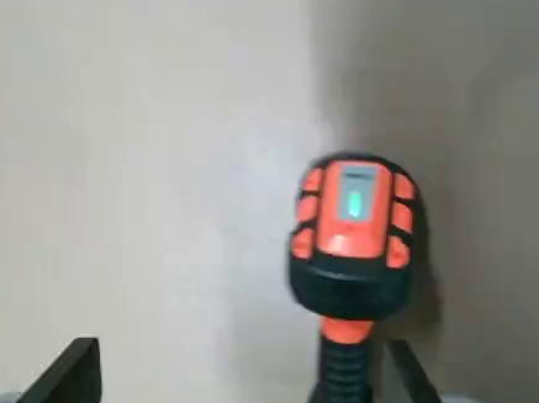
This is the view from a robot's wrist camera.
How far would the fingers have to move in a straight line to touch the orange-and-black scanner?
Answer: 122 millimetres
